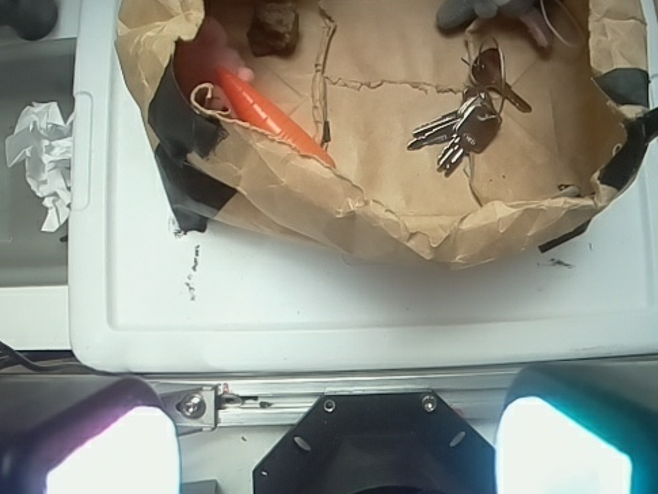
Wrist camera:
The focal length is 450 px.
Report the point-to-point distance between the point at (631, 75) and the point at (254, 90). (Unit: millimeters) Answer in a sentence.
The real-world distance between the point at (631, 75) and the point at (254, 90) is approximately 195 mm.
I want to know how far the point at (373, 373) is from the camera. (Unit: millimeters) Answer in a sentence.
The point at (373, 373) is at a depth of 287 mm.
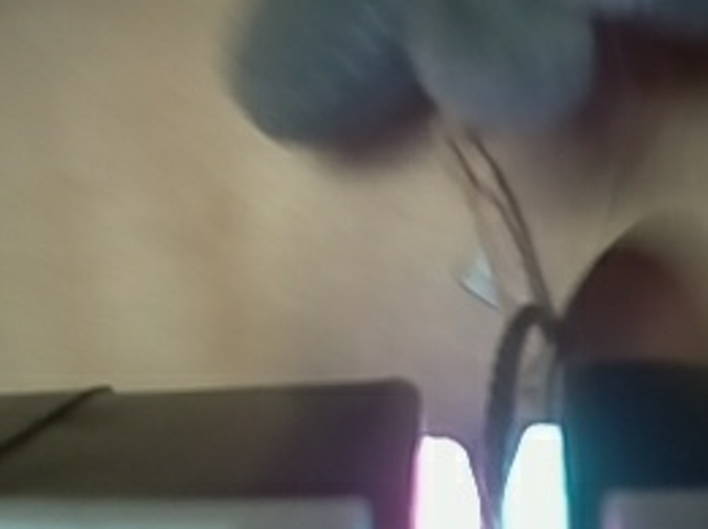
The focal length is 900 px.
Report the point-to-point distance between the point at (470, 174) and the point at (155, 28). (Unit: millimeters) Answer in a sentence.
The real-world distance between the point at (470, 174) and the point at (155, 28) is approximately 41 mm.
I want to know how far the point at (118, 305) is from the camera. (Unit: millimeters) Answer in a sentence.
The point at (118, 305) is at a depth of 106 mm.
